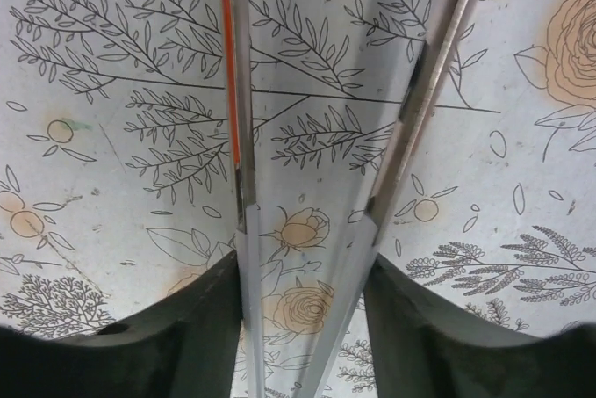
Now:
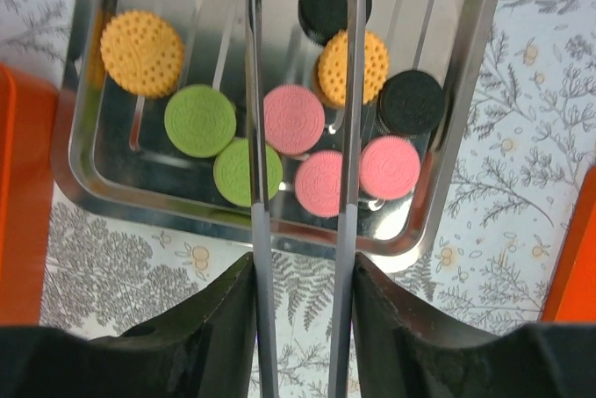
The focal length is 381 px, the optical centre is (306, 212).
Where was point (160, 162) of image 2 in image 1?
out of view
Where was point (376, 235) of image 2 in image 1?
out of view
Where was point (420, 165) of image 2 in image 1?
out of view
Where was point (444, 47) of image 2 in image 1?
out of view
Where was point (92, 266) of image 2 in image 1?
out of view
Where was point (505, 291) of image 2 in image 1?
out of view
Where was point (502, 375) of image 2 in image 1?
on the gripper
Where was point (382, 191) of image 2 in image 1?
out of view
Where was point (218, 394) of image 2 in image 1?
on the gripper
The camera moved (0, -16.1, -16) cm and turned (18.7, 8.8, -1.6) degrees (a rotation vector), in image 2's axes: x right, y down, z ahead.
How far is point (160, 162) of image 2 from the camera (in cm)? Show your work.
In image 1: out of view, so can't triangulate
Depth by eye ≈ 25.0 cm
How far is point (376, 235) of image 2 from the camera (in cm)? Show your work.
In image 1: out of view, so can't triangulate
Depth by eye ≈ 27.9 cm
